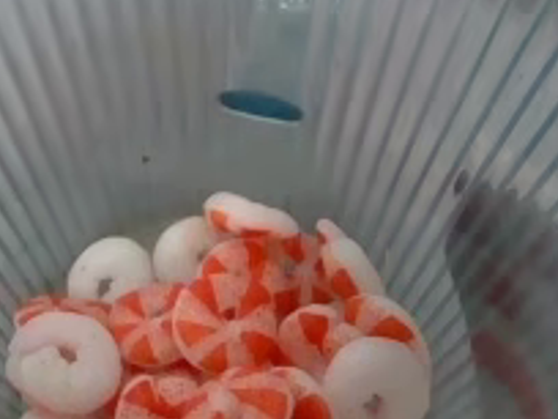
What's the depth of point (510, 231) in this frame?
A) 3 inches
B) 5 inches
B)
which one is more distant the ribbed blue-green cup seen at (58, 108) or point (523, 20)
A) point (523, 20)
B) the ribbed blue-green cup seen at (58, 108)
B)
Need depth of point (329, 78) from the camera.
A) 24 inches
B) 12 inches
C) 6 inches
C)
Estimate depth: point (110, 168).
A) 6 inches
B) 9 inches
A)
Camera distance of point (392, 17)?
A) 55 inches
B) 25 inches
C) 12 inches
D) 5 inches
D)
